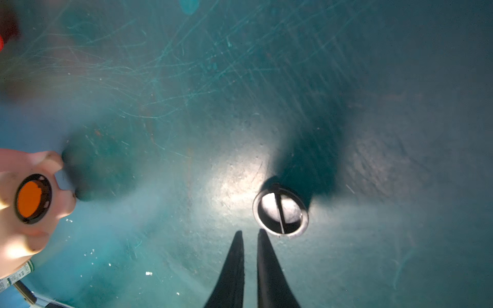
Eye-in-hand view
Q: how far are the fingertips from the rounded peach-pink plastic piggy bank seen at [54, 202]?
Around 225 mm.
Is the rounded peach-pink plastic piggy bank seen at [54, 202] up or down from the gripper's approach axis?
Down.
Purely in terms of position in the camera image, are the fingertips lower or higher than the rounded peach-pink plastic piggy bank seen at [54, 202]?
Lower.
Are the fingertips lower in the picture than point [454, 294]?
No.
